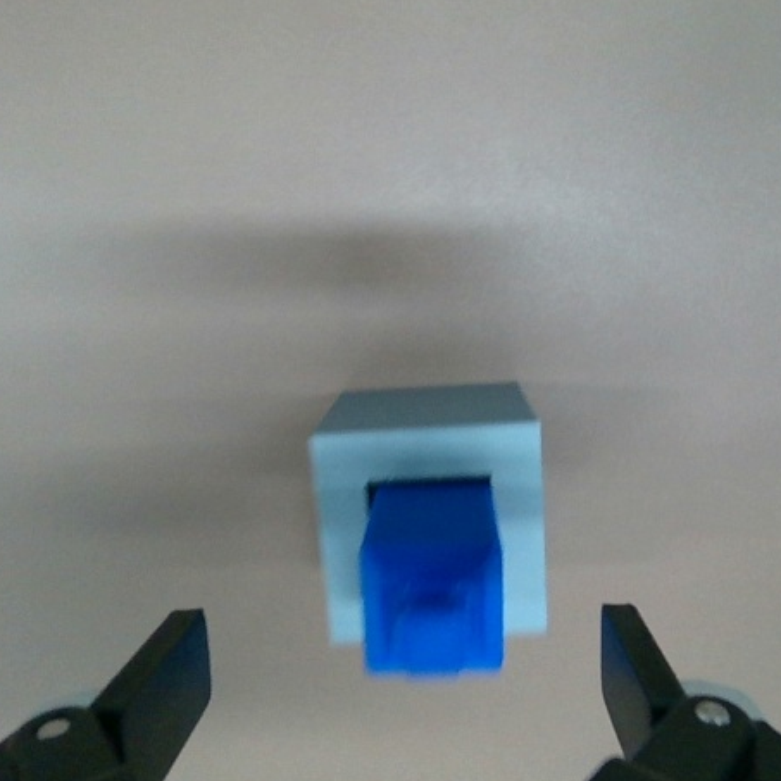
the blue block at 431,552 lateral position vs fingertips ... Right: 0.3 cm.
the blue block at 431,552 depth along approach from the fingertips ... 5.6 cm.
